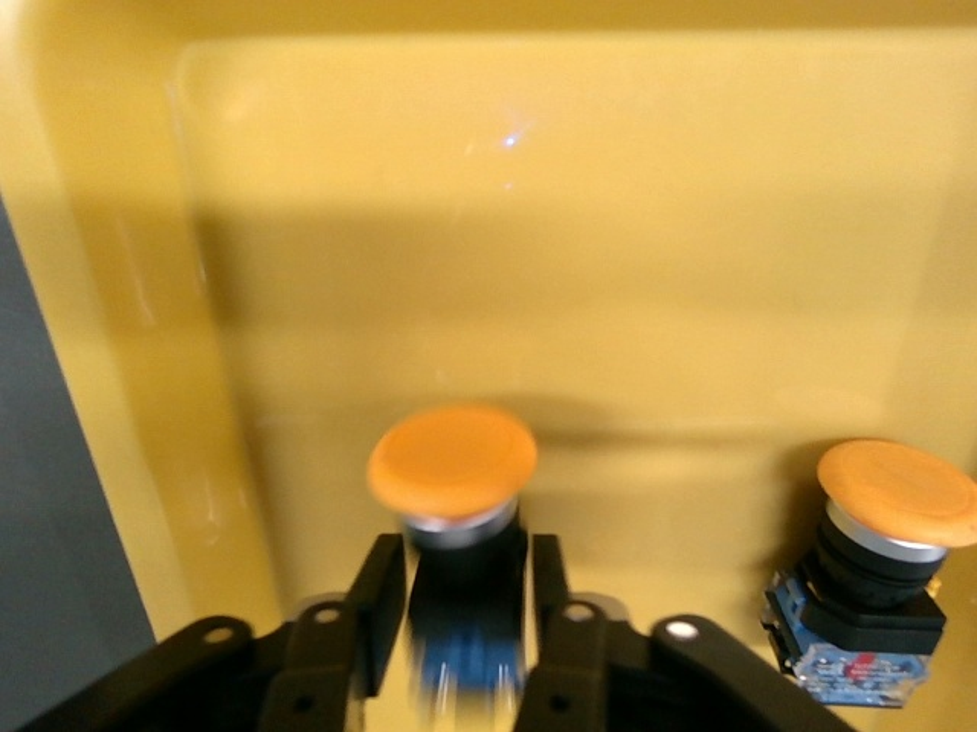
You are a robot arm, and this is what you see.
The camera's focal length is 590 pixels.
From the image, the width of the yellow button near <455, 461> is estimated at 38 mm.
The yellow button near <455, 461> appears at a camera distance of 129 mm.
